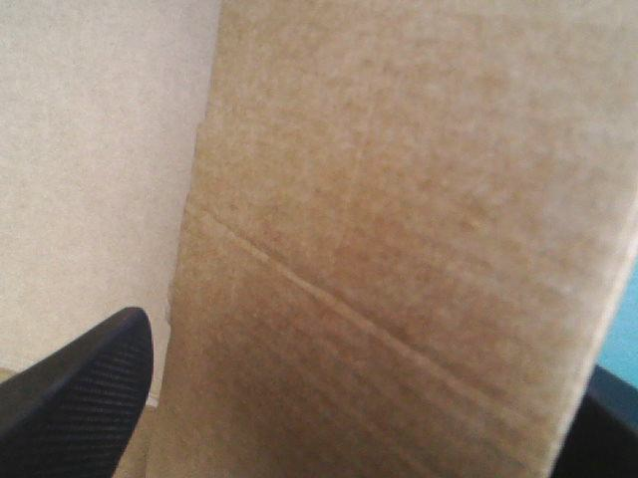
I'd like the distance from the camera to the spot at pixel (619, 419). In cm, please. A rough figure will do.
8 centimetres
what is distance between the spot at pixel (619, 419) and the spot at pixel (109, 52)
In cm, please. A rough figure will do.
18 centimetres
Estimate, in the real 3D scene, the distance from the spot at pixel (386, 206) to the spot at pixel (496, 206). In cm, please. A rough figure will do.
2 centimetres
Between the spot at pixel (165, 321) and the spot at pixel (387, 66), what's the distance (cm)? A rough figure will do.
14 centimetres
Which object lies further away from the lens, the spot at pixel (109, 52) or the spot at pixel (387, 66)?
the spot at pixel (109, 52)
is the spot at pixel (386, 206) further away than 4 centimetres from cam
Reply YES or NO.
YES
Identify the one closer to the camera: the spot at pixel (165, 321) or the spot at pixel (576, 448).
the spot at pixel (576, 448)
